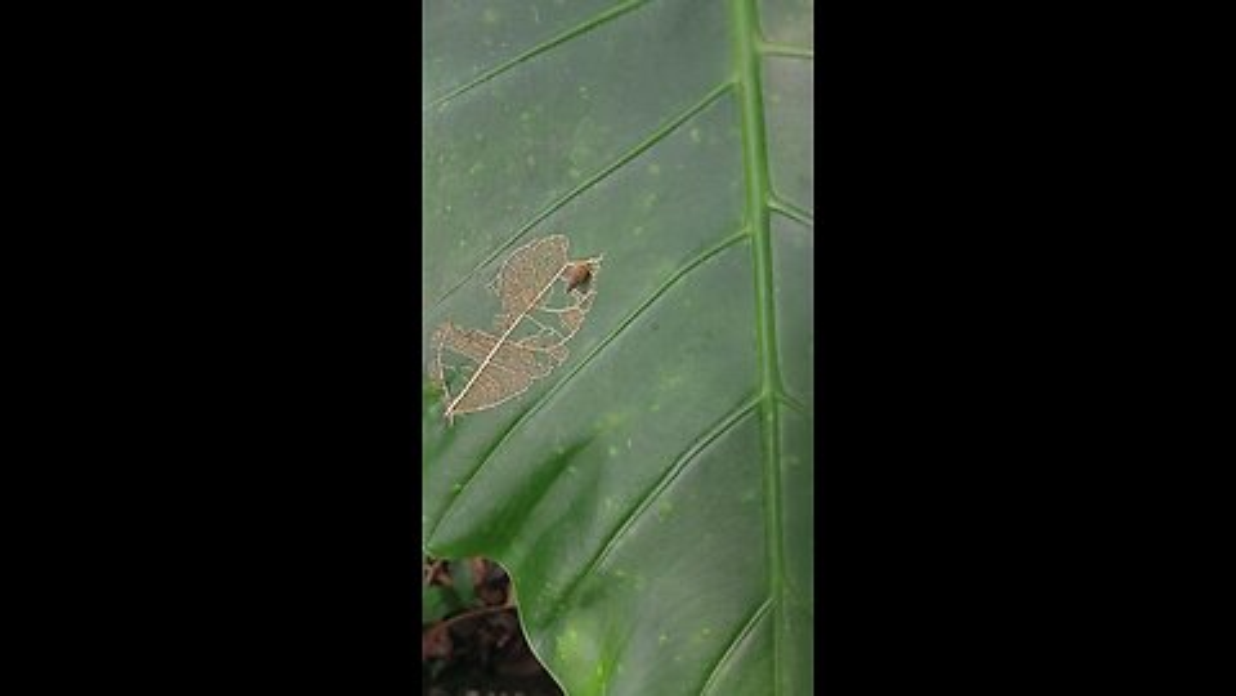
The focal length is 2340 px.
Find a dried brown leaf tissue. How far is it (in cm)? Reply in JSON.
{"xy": [516, 328], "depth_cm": 82.9}
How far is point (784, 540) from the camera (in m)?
0.807
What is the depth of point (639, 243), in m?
0.825
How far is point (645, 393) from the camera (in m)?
0.822
